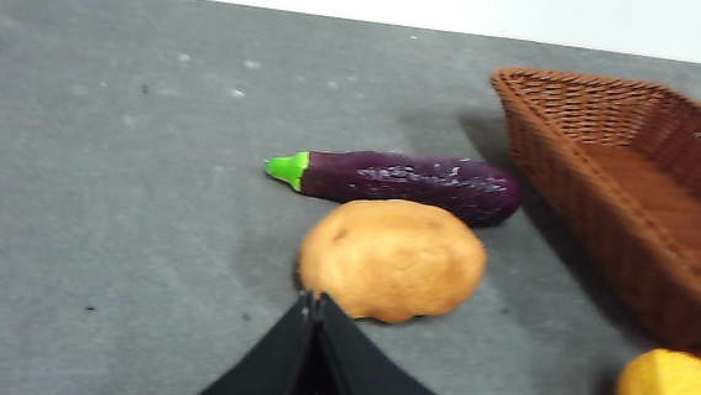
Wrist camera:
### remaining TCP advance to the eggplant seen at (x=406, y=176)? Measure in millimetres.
231 millimetres

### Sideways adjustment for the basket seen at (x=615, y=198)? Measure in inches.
Right by 6.7 inches

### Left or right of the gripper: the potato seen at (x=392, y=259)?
Right

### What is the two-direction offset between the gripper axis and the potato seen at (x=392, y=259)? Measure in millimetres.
Right by 37 millimetres; down by 48 millimetres

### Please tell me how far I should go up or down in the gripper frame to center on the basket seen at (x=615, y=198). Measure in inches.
Down by 1.6 inches

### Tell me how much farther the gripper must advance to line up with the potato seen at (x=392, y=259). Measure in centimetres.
12.3 centimetres

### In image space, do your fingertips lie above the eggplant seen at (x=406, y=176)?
No

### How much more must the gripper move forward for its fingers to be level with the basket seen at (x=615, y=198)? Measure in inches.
7.3 inches

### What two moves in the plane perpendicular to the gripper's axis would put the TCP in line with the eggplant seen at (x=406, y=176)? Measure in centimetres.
Right by 5.9 centimetres; down by 4.2 centimetres

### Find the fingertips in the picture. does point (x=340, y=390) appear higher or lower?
Lower

